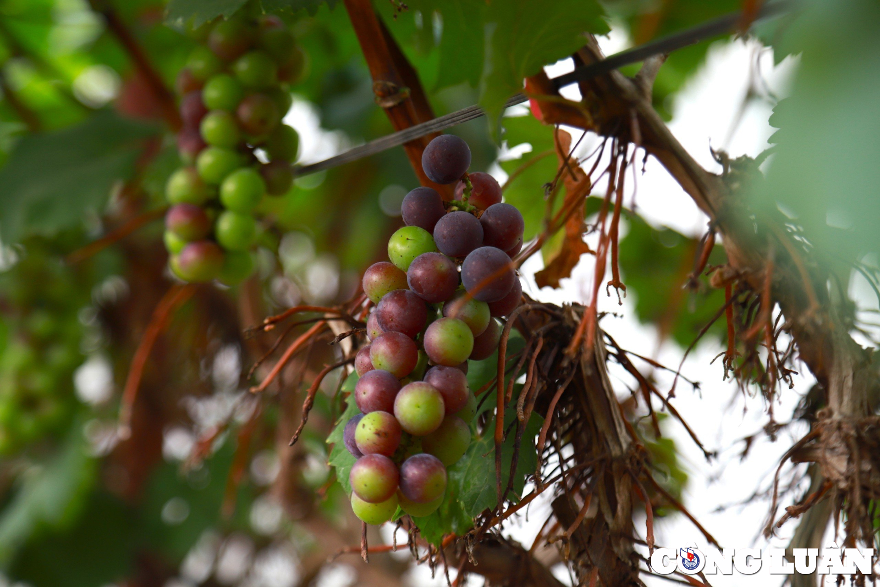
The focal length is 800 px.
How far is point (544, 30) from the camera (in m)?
0.309
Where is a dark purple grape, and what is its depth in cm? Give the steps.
Pixel: (487, 274)
Opposite edges: (476, 250), (500, 298)
Size in pixels = √((500 − 476)² + (298 − 250)²) = 54 px
True size ≈ 1.9 cm
Depth = focal length × true size / size in pixels = 800 × 1.9 / 54 = 28.1 cm
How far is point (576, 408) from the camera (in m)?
0.343
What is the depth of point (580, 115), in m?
0.332
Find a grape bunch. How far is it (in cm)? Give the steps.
Pixel: (430, 336)
Opposite edges: (383, 521), (467, 146)
Size in pixels = √((467 − 383)² + (521 − 146)²) = 384 px
True size ≈ 13.7 cm
Depth = focal length × true size / size in pixels = 800 × 13.7 / 384 = 28.5 cm
